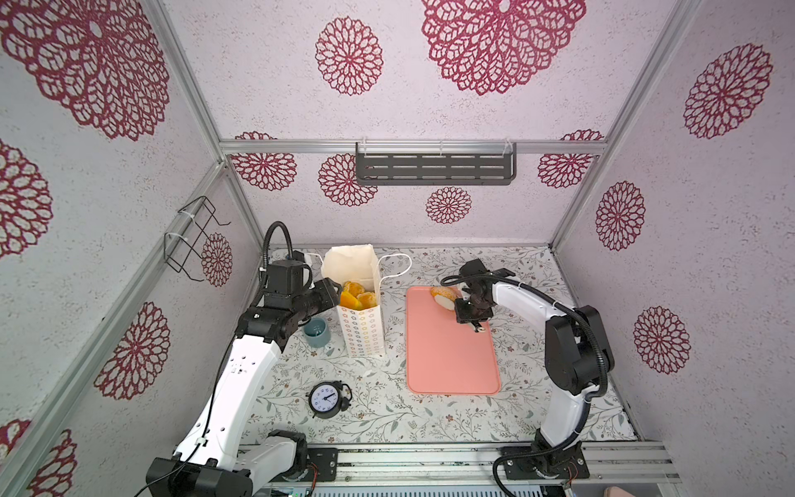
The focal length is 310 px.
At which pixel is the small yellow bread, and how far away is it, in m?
(368, 300), 0.887 m
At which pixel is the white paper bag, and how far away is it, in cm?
(343, 264), 90.4 cm
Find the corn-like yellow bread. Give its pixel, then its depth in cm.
(354, 288), 96.0 cm
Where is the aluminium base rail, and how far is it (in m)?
(369, 465), 0.771 m
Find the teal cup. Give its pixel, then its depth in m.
(317, 335), 0.906 m
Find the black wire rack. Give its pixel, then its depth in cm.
(189, 231), 80.4 cm
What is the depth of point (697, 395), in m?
0.696
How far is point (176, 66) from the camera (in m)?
0.761
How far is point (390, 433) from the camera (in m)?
0.804
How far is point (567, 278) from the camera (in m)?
1.204
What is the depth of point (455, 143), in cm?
93.7
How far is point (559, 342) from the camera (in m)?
0.510
